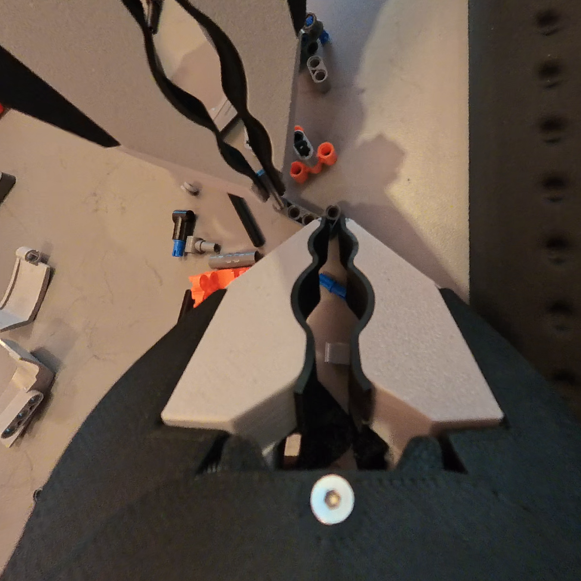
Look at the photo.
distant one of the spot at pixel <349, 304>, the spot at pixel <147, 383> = spot at pixel <349, 304>
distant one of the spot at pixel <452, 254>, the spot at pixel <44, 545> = spot at pixel <452, 254>
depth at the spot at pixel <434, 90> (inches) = 5.6
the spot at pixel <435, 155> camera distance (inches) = 5.5
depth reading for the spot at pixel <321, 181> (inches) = 6.3
